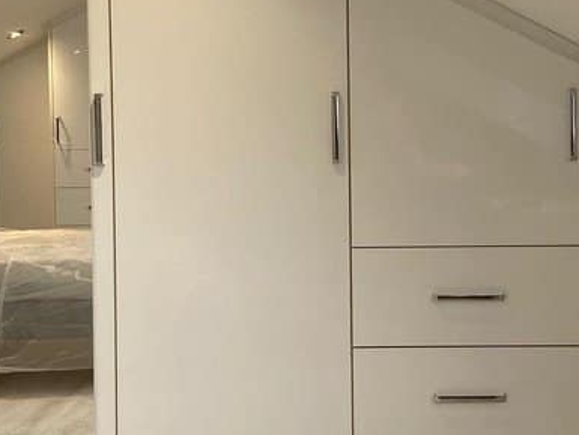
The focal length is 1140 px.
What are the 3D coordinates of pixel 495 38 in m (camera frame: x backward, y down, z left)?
(-2.73, -0.43, -0.50)

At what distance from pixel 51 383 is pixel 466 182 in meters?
1.12

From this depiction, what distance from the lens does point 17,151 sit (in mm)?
2783

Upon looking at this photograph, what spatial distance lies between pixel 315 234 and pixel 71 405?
723mm

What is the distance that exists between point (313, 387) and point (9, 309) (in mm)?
762

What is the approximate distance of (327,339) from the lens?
110 inches

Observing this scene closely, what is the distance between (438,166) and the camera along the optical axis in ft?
9.06

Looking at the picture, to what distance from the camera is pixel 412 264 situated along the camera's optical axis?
278 centimetres

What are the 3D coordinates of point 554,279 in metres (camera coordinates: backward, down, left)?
(-2.75, 0.15, -0.65)

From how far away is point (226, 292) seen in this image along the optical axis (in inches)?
111

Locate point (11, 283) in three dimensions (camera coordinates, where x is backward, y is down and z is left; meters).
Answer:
(-2.83, 0.16, 0.67)

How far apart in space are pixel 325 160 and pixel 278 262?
10.8 inches

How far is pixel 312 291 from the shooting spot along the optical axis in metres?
2.80

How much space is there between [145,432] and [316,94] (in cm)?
93

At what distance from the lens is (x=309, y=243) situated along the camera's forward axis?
279 centimetres

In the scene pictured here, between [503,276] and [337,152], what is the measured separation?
1.66ft

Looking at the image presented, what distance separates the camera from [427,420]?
2.79m

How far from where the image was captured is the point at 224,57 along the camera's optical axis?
9.13ft
